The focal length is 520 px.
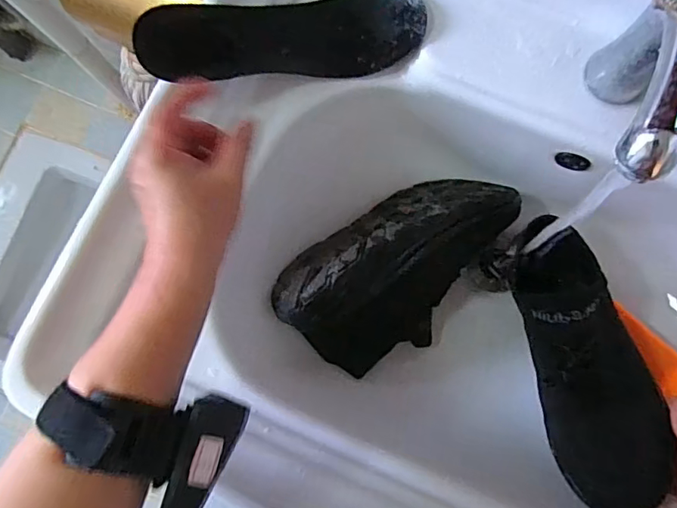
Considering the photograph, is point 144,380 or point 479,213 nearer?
point 144,380

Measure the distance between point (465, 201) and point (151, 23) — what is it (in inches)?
11.44

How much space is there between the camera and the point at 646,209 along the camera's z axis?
488 millimetres

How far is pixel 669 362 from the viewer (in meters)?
0.462

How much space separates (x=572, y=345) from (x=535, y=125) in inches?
7.22

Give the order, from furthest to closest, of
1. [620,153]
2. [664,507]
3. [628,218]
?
[628,218] → [664,507] → [620,153]

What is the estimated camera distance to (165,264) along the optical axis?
0.975 feet

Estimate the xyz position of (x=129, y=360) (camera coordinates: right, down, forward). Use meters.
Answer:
(-0.112, 0.056, 0.286)

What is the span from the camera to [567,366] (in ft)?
1.363

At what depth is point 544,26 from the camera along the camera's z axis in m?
0.411

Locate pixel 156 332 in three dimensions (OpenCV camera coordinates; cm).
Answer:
(-10.1, 4.2, 29.4)

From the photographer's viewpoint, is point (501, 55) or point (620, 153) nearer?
point (620, 153)

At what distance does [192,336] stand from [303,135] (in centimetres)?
20.7

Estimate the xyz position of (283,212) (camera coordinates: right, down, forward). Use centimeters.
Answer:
(-4.9, -3.9, 46.2)

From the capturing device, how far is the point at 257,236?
1.489 feet

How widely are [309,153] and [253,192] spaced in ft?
0.203

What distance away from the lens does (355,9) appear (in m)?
0.426

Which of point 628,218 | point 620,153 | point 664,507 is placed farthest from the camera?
point 628,218

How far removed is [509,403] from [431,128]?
0.274 m

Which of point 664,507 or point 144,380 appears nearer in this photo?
point 144,380

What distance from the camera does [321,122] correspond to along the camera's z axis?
45.2 centimetres

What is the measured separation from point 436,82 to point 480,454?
1.099ft

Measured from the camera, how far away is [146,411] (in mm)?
286
